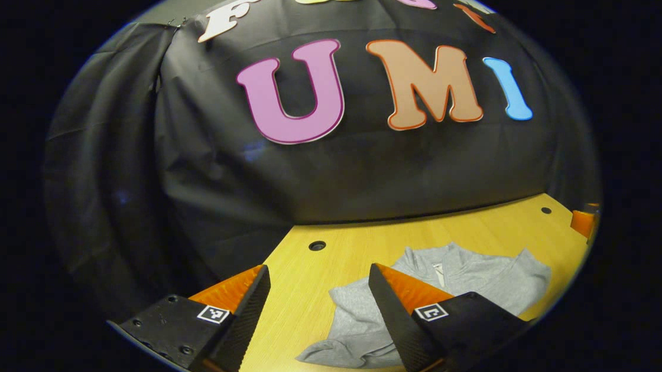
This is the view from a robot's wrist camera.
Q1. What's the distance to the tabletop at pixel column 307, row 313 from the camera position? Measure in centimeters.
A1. 28.7cm.

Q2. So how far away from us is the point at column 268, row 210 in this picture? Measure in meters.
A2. 0.562m or so.

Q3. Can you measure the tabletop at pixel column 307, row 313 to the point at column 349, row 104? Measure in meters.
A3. It comes to 0.509m.

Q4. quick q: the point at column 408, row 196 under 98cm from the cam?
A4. Yep

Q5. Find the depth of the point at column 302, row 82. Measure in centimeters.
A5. About 38.7cm.

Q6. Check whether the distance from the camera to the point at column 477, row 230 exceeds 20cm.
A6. Yep

